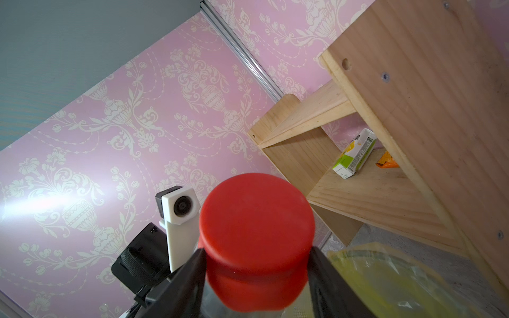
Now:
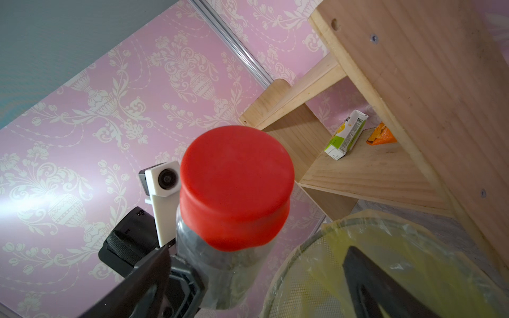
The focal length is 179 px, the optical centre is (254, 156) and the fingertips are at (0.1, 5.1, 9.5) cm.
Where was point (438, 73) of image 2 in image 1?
[452, 110]
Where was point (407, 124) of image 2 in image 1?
[418, 163]
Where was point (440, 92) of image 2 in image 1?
[453, 129]
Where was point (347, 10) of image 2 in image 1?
[359, 49]
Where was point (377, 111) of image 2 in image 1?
[387, 147]
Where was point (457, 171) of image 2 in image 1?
[472, 212]
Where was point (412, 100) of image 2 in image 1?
[424, 138]
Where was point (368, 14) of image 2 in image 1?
[379, 53]
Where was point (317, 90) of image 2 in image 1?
[326, 119]
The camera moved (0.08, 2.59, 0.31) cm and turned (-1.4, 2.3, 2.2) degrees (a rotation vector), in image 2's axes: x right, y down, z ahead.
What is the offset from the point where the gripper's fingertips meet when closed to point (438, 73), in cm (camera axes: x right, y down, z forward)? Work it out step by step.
In image 1: (452, 110)
Lens distortion: small, but non-square pixels can throw off triangulation
Depth ≈ 19.8 cm
Right of the camera ≈ 20.5 cm
Down from the camera ≈ -8.5 cm
From the fingertips = (right, down, depth) − fingertips = (20.5, -8.5, 19.8) − (0.1, 5.1, 9.5) = (20.4, -13.6, 10.3) cm
Is that point where the fingertips would close? no
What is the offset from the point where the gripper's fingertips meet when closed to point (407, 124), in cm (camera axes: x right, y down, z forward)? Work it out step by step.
In image 1: (418, 163)
Lens distortion: small, but non-square pixels can throw off triangulation
Depth ≈ 18.2 cm
Right of the camera ≈ 15.6 cm
Down from the camera ≈ -3.0 cm
From the fingertips = (right, down, depth) − fingertips = (15.6, -3.0, 18.2) − (0.1, 5.1, 9.5) = (15.5, -8.1, 8.7) cm
Is that point where the fingertips would close? no
